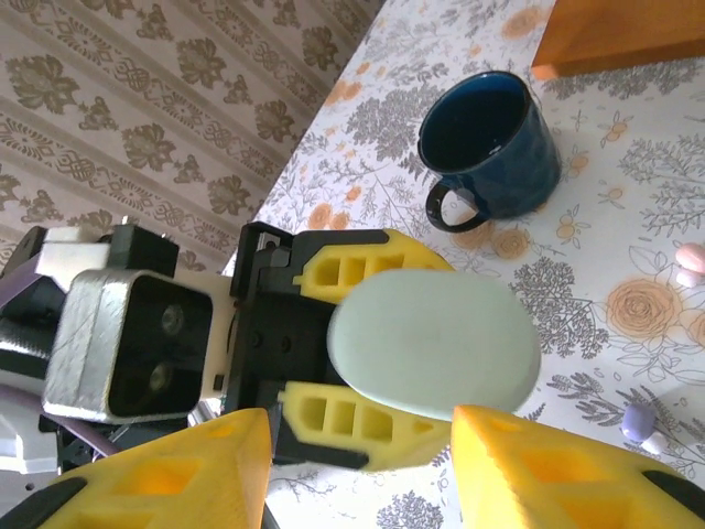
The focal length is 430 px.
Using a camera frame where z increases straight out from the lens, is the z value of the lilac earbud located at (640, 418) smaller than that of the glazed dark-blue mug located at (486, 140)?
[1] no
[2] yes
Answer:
2
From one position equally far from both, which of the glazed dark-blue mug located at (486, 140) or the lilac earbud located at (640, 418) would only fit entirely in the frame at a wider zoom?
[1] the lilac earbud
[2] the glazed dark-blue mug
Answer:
2
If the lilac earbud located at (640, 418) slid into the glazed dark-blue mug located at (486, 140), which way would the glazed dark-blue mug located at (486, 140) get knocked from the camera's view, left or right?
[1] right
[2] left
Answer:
2
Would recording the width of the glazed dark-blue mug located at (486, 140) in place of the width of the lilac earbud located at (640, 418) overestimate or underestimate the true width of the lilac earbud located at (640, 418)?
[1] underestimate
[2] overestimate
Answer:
2
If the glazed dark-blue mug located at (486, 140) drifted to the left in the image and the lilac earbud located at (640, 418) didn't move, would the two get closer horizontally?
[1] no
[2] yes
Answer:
1
